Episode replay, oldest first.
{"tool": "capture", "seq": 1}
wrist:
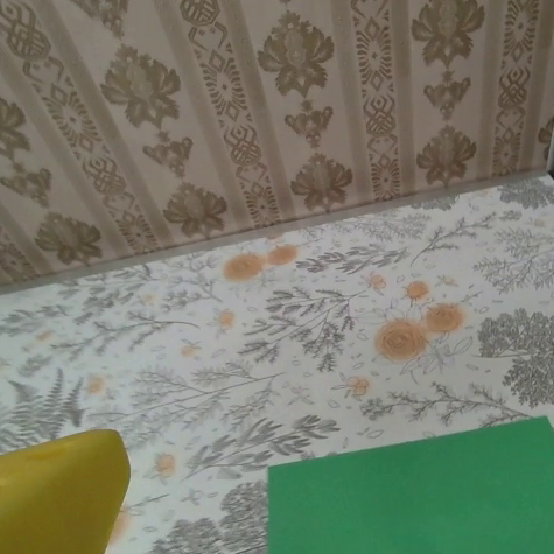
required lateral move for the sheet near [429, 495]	right
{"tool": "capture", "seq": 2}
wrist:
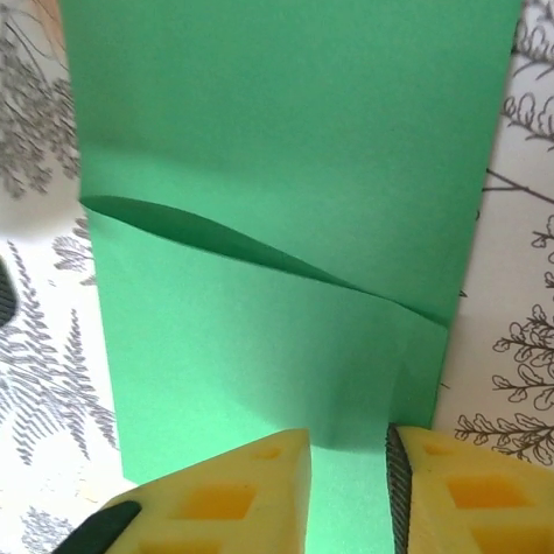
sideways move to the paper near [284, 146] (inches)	left 0.5
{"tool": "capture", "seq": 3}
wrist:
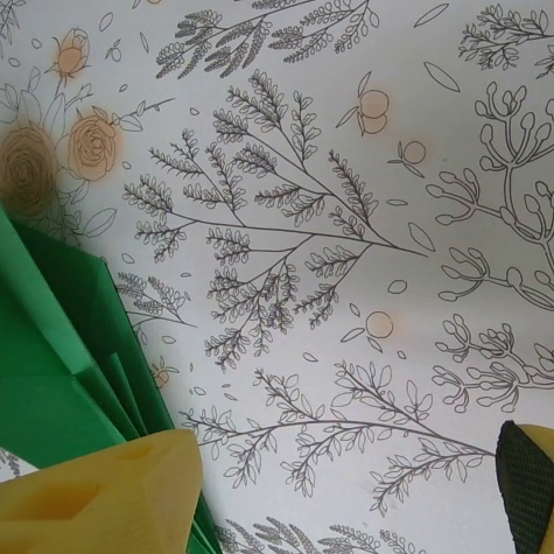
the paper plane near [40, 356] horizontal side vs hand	left
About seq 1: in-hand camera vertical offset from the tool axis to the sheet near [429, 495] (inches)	down 6.7
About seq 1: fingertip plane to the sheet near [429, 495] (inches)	5.0
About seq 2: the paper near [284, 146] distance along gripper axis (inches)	0.7
